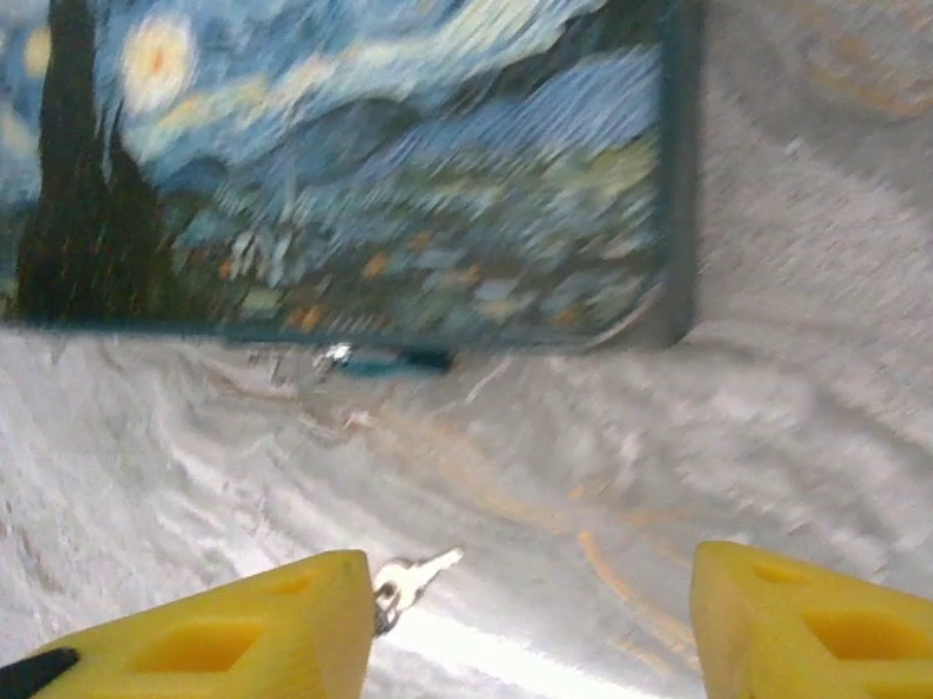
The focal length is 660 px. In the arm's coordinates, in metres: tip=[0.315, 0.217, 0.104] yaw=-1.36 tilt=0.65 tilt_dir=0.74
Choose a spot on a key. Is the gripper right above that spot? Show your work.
Key: at (414, 572)
Where the gripper would land: (650, 493)
Gap right in the image ≈ -0.072 m
Gap up in the image ≈ -0.026 m
Image right, in the arm's axes = (cos(yaw), sin(yaw)) = (cos(-1.36), sin(-1.36)) = (0.209, -0.978)
Image up, in the arm's axes = (-sin(yaw), cos(yaw)) = (0.978, 0.209)
Move = gap right × image right + gap up × image up = -0.072 × (0.209, -0.978) + (-0.026) × (0.978, 0.209) = (-0.040, 0.065) m
New position = tip + move = (0.315, 0.217) + (-0.040, 0.065) = (0.275, 0.282) m
Distance to move = √((-0.040)² + 0.065²) = 0.076 m
Lined up (within 0.02 m)? 0.076 ≥ 0.02, so no
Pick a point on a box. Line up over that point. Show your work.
Box: at (355, 145)
Where the gripper would land: (650, 493)
Gap right in the image ≈ -0.037 m
Gap up in the image ≈ 0.074 m
Image right, in the arm's axes = (cos(yaw), sin(yaw)) = (cos(-1.36), sin(-1.36)) = (0.209, -0.978)
Image up, in the arm's axes = (-sin(yaw), cos(yaw)) = (0.978, 0.209)
Move = gap right × image right + gap up × image up = -0.037 × (0.209, -0.978) + 0.074 × (0.978, 0.209) = (0.065, 0.052) m
New position = tip + move = (0.315, 0.217) + (0.065, 0.052) = (0.380, 0.269) m
Distance to move = √(0.065² + 0.052²) = 0.083 m
Lined up before moving (within 0.02 m)? 0.083 ≥ 0.02, so no
